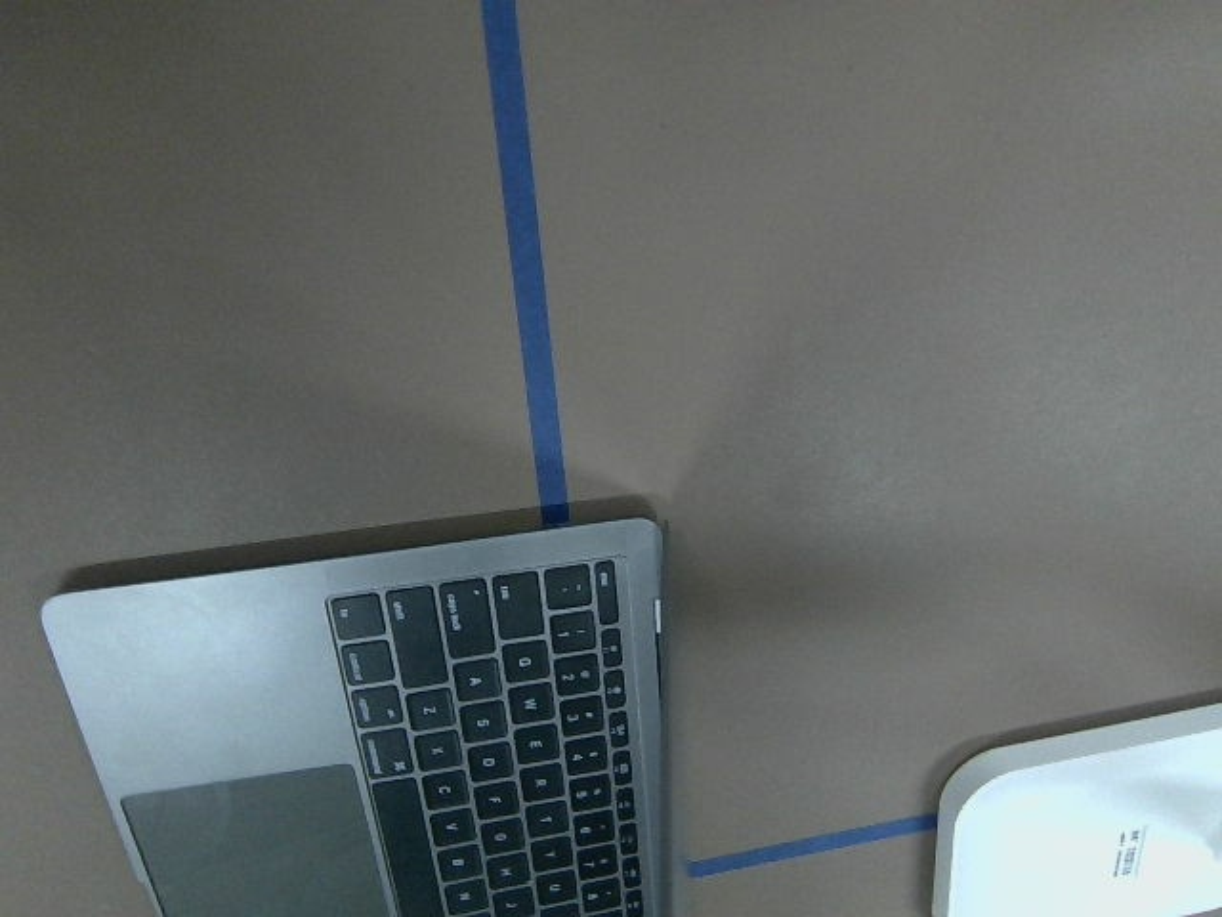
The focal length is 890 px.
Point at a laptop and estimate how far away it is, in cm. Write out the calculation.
Position in the image: (396, 734)
Opposite edges: (83, 731), (662, 717)
Span in the image = √((662 − 83)² + (731 − 717)²) = 579 px
True span ≈ 21.3 cm
Distance = focal length × true span ÷ span in the image = 890 × 21.3 ÷ 579 = 32.7 cm
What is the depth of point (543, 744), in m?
0.347
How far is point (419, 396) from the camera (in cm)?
29.3
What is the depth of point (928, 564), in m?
0.348
